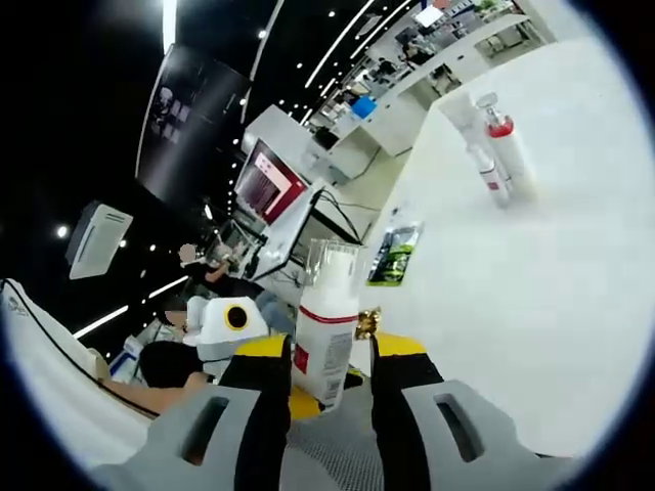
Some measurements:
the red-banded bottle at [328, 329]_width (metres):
0.03
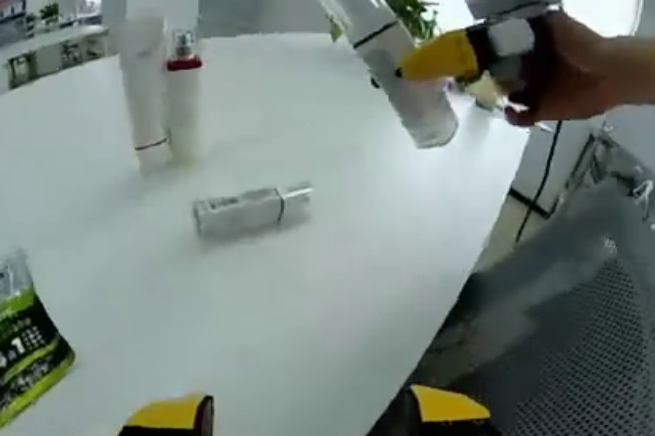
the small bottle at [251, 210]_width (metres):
0.04
